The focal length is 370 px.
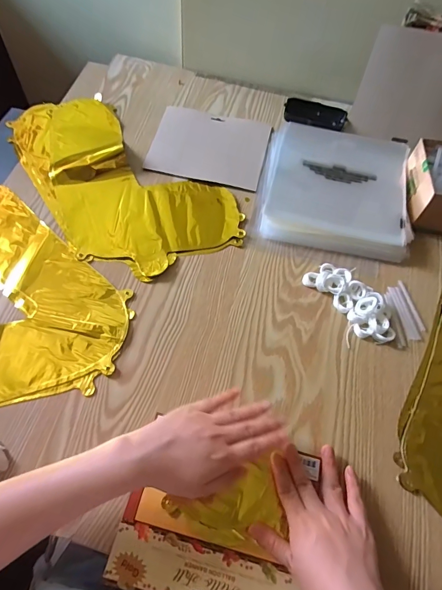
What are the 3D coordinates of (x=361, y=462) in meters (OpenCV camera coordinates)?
(0.156, 0.188, 0.411)

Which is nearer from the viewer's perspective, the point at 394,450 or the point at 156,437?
the point at 156,437

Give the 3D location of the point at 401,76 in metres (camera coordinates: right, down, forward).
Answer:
(0.292, -0.354, 0.629)

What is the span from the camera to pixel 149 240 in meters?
0.54

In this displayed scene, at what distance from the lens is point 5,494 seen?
0.28 m

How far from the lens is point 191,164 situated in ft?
2.10

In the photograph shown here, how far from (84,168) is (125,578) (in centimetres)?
56.2

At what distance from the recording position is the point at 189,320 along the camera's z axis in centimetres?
48.4

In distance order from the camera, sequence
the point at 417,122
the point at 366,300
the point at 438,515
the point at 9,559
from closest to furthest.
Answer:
the point at 9,559, the point at 438,515, the point at 366,300, the point at 417,122

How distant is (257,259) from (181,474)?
31.8cm

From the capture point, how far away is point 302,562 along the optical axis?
327 mm

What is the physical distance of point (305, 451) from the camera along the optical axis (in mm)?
412

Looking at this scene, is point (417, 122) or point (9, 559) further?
point (417, 122)

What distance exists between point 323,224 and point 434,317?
0.20m

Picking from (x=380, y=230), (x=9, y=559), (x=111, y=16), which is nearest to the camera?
(x=9, y=559)

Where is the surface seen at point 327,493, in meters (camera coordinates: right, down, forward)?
(0.109, 0.205, 0.375)

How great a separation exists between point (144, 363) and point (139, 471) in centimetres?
15.5

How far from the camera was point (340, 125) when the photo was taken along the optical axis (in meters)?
0.71

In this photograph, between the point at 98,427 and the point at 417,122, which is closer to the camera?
the point at 98,427

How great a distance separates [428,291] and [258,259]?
0.795 ft

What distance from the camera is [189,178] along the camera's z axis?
2.046 feet

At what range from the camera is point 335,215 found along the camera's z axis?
1.878 feet

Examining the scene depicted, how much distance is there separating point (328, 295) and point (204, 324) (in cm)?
17.9
